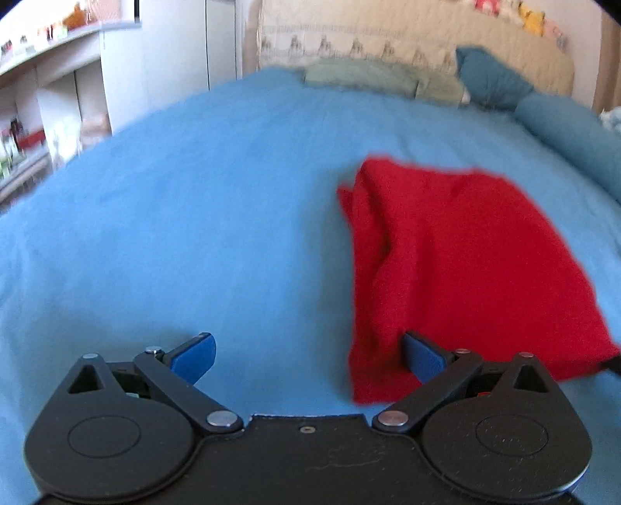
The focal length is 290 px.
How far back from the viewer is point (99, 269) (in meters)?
0.188

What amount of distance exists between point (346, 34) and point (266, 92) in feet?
2.528

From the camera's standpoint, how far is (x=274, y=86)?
0.812 m

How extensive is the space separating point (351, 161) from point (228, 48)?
1.328m

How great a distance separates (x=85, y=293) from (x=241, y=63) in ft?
5.380

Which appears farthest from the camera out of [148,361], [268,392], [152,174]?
[152,174]

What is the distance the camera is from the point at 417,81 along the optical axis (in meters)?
0.859

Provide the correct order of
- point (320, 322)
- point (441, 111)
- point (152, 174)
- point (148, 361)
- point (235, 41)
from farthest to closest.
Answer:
point (235, 41)
point (441, 111)
point (152, 174)
point (320, 322)
point (148, 361)

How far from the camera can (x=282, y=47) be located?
1.131 meters

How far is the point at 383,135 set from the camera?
45.2cm

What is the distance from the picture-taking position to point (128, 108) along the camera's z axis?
62.4 cm

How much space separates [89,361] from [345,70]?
1.163m

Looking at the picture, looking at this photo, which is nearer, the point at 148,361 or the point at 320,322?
the point at 148,361

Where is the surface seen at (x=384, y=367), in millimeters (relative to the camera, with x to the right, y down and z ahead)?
(39, 48, 139)

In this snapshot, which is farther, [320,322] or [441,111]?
[441,111]

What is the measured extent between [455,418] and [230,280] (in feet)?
0.526

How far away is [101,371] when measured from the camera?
0.073 meters

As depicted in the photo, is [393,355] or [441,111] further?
[441,111]

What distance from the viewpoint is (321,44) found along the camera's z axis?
1.093m

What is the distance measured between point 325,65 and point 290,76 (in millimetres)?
159

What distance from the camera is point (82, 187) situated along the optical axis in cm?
29.2

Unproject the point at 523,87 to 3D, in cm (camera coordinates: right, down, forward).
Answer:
(102.5, -88.5, 87.4)

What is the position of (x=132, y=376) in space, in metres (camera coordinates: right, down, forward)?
(-0.061, 0.036, 0.083)
